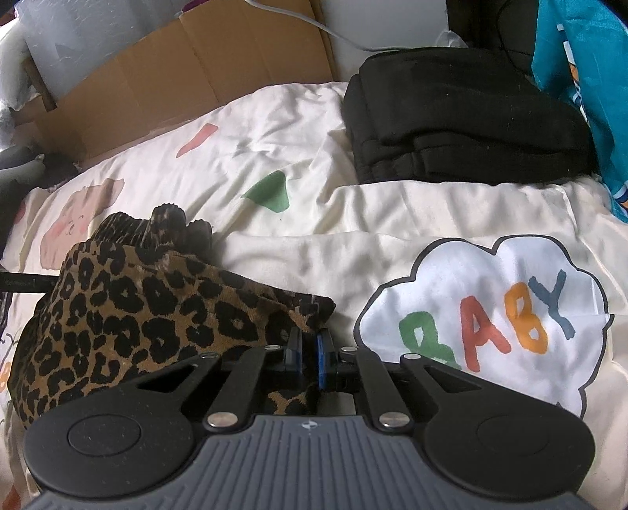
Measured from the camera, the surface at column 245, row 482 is 3.8 cm away.
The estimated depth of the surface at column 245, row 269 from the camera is 20.3 cm.
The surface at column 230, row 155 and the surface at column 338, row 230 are 18.3 cm apart.
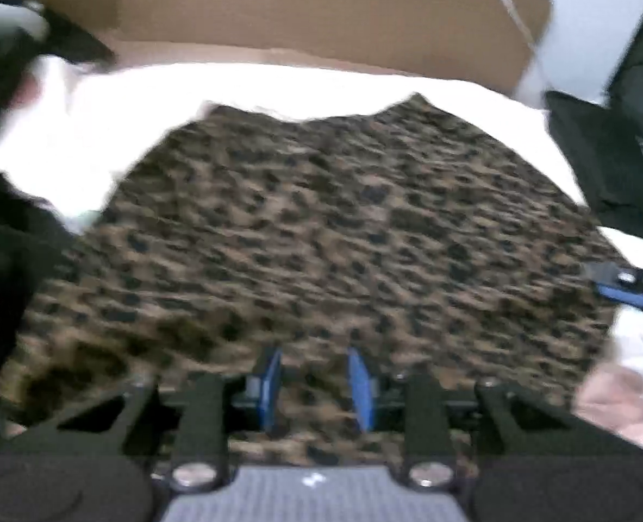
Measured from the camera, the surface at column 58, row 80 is 38.3 cm away.
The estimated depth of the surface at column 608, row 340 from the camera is 33.5 cm.
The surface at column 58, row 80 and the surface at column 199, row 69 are 18.8 cm apart.
